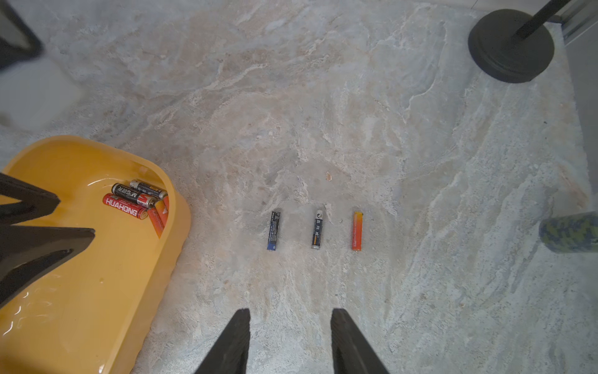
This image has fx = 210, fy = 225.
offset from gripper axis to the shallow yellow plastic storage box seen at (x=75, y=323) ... 23.1 cm left and 12.5 cm down
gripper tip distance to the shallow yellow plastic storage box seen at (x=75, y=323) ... 27.5 cm
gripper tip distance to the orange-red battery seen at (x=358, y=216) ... 17.7 cm
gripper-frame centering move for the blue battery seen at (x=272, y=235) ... 2.2 cm left and 5.8 cm down
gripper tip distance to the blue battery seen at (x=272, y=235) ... 15.0 cm
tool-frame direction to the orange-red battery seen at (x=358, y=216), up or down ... down
